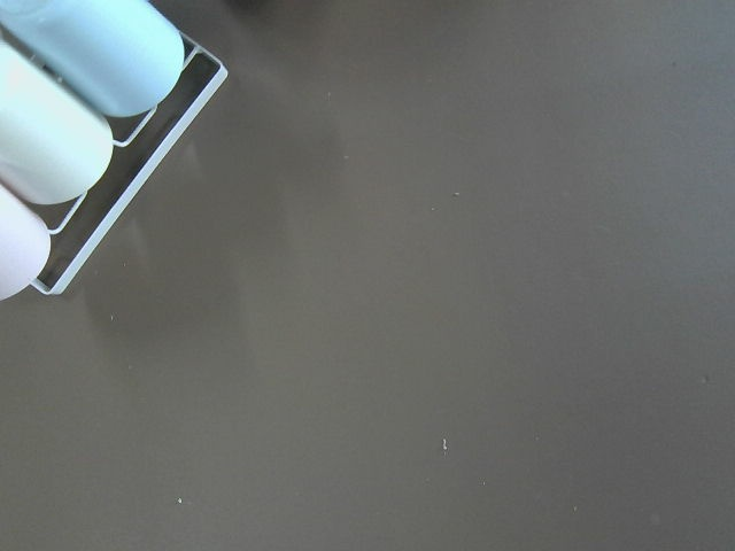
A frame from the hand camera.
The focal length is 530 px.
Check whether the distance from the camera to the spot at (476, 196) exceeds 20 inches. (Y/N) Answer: N
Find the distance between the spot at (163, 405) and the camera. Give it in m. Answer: 0.414
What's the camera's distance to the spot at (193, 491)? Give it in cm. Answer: 41.1
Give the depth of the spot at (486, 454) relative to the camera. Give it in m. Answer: 0.405
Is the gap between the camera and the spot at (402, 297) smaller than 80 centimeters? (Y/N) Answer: Y
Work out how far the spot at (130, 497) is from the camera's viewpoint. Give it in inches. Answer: 16.2
